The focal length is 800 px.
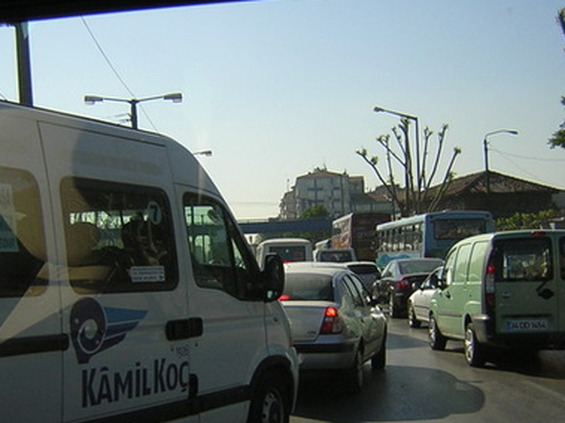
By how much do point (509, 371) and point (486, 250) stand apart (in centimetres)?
155

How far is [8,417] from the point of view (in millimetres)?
3752

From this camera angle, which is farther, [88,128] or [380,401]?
[380,401]

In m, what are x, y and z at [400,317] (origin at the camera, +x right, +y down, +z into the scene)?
(2.98, 2.70, 20.30)

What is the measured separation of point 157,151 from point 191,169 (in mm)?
412

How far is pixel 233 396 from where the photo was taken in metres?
5.56

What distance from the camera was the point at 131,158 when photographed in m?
4.85

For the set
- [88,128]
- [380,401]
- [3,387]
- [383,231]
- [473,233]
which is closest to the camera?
[3,387]

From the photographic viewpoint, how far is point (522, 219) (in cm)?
597

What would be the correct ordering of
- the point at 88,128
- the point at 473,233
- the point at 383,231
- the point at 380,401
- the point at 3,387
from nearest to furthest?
the point at 3,387 < the point at 88,128 < the point at 380,401 < the point at 473,233 < the point at 383,231

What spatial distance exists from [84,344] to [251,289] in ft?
6.34

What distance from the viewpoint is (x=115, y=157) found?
15.5ft

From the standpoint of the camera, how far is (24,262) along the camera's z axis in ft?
12.9

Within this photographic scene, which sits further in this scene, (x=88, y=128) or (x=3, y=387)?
(x=88, y=128)

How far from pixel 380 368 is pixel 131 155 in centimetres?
720

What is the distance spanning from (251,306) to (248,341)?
28cm

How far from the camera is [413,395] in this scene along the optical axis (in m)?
8.93

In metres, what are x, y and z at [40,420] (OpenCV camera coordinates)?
(-1.20, 1.04, 3.92)

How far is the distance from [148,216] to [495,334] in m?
6.43

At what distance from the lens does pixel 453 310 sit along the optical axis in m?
11.8

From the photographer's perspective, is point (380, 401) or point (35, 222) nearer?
point (35, 222)

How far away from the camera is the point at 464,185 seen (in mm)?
4974

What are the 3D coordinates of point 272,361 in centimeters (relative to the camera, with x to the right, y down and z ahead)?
(-8, 116, 618)
